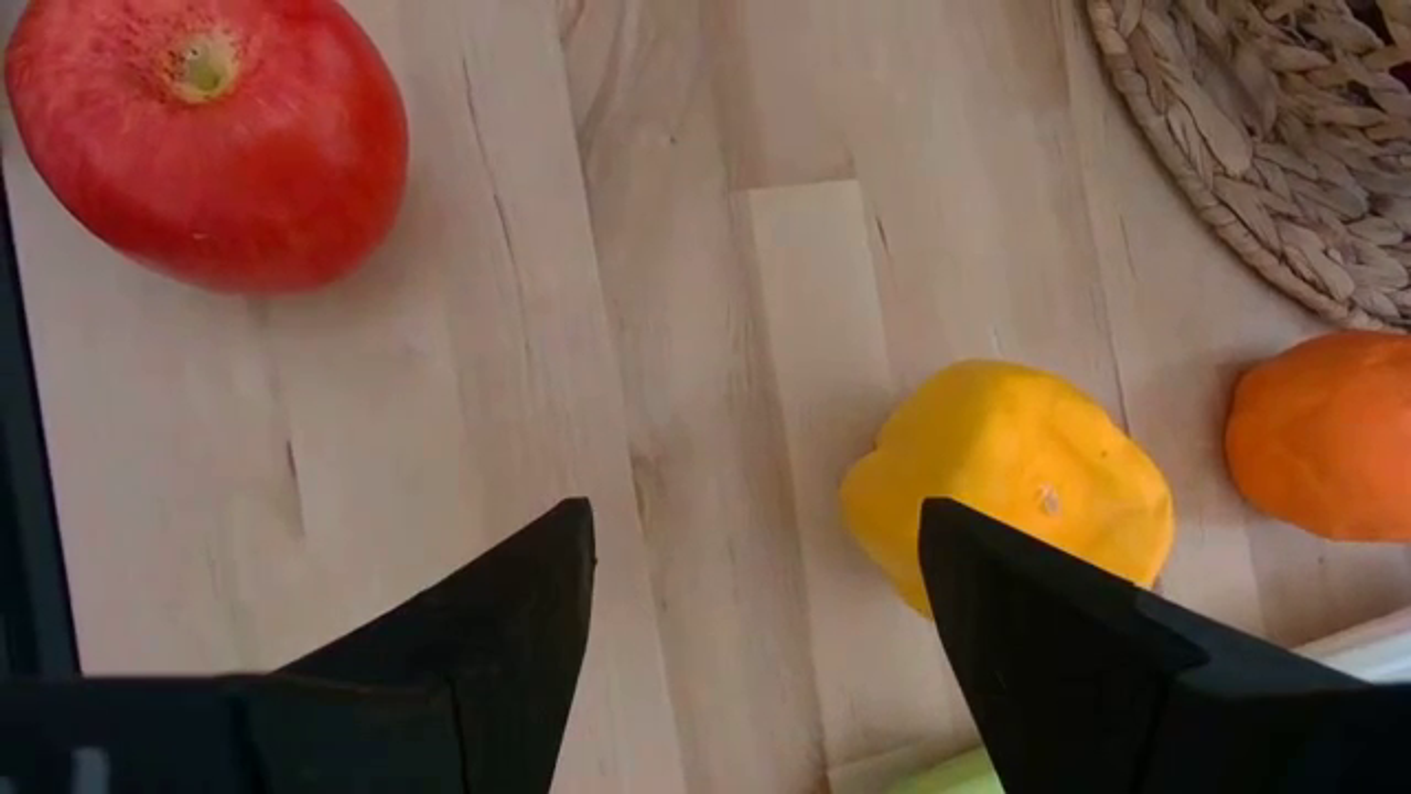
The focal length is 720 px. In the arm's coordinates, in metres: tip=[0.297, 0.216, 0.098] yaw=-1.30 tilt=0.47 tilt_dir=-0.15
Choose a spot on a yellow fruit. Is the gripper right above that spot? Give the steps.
Yellow fruit: pixel (1015, 486)
Where the gripper would land: (661, 487)
Gap right in the image ≈ 0.075 m
Gap up in the image ≈ 0.003 m
Image right, in the arm's axes = (cos(yaw), sin(yaw)) = (cos(-1.30), sin(-1.30)) = (0.267, -0.964)
Image up, in the arm's axes = (-sin(yaw), cos(yaw)) = (0.964, 0.267)
Move = gap right · image right + gap up · image up = 0.075 · (0.267, -0.964) + 0.003 · (0.964, 0.267) = (0.023, -0.071) m
Goal = tip + move = (0.297, 0.216) + (0.023, -0.071) = (0.320, 0.145) m
Length of the move = √(0.023² + (-0.071)²) = 0.075 m
Lined up (within 0.02 m)? 0.075 ≥ 0.02, so no
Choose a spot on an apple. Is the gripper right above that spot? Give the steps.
Apple: pixel (210, 133)
Where the gripper would land: (661, 487)
Gap right in the image ≈ -0.100 m
Gap up in the image ≈ 0.072 m
Image right, in the arm's axes = (cos(yaw), sin(yaw)) = (cos(-1.30), sin(-1.30)) = (0.267, -0.964)
Image up, in the arm's axes = (-sin(yaw), cos(yaw)) = (0.964, 0.267)
Move = gap right · image right + gap up · image up = -0.100 · (0.267, -0.964) + 0.072 · (0.964, 0.267) = (0.043, 0.116) m
Goal = tip + move = (0.297, 0.216) + (0.043, 0.116) = (0.340, 0.332) m
Length of the move = √(0.043² + 0.116²) = 0.124 m
Lined up (within 0.02 m)? 0.124 ≥ 0.02, so no
